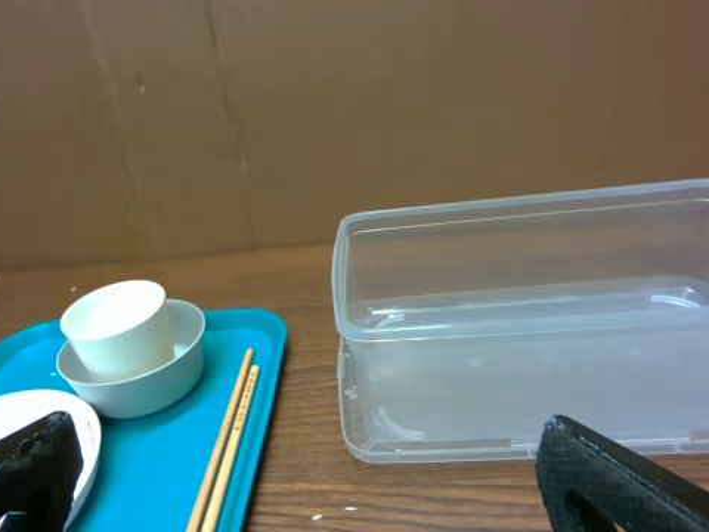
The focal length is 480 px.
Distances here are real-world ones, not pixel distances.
**Question:** how far the point at 680,449 from the point at 432,495
**Answer:** Around 15.5 centimetres, point to point.

**Question:** how far the point at 598,244 from the point at 73,176
**Answer:** Around 62.1 centimetres, point to point.

**Question:** how far the point at 448,373 from the point at 112,421
**Answer:** Around 26.5 centimetres, point to point.

